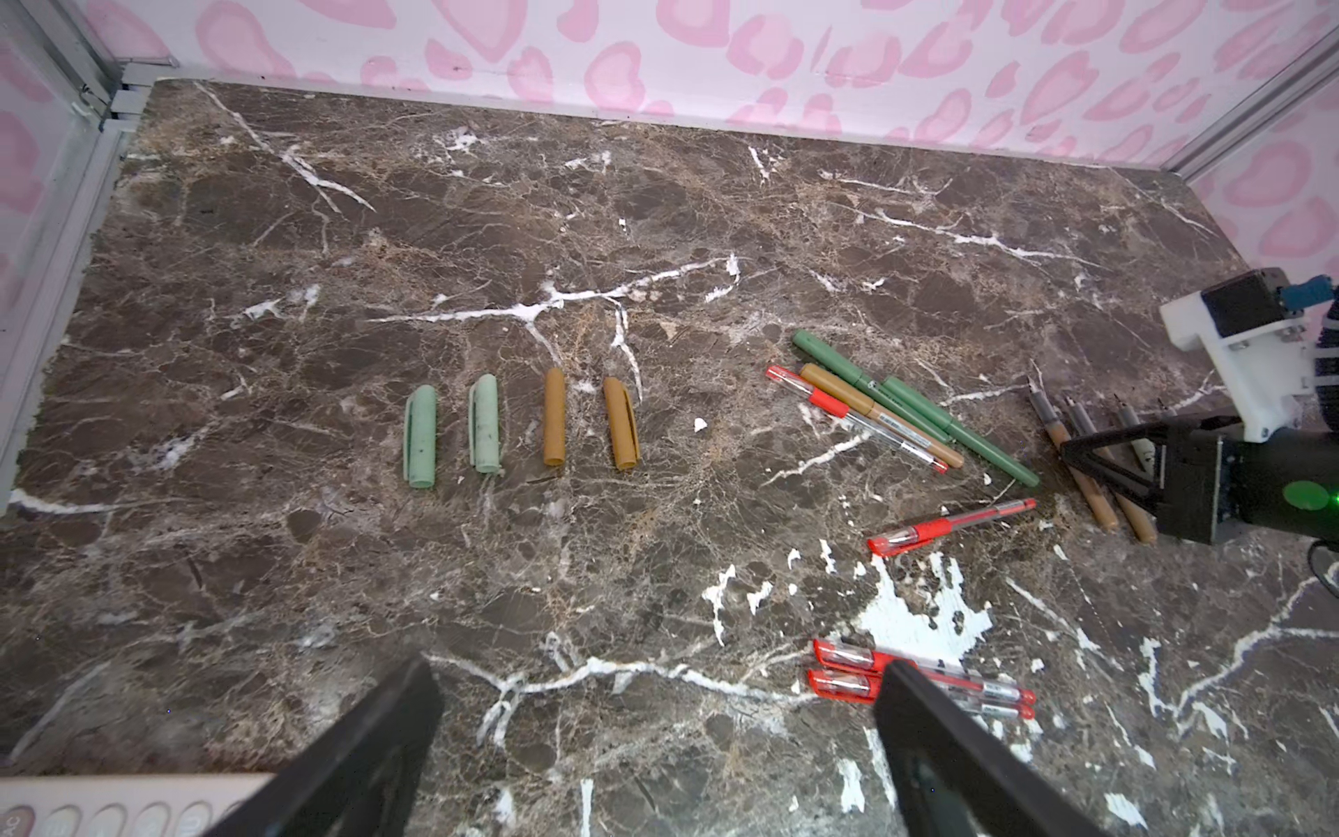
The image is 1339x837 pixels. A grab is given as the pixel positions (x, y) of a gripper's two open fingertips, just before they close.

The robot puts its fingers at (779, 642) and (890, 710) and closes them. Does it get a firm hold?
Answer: Yes

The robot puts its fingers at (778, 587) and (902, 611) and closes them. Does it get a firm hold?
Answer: No

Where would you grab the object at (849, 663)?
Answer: [[787, 665], [890, 676]]

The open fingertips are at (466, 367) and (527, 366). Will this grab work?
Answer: No

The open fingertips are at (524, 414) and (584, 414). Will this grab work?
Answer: Yes

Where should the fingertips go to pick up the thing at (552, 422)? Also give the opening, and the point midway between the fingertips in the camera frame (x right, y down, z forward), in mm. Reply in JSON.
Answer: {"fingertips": [[528, 421], [580, 421]], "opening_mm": 33, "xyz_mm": [-64, 3, 302]}

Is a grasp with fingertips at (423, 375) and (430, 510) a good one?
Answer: Yes

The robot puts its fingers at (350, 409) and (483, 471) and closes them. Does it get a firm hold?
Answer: No

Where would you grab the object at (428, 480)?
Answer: [[412, 379], [432, 507]]

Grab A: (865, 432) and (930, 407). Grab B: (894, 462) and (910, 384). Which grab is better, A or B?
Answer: B

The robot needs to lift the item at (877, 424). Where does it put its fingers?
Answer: [[888, 471], [910, 375]]

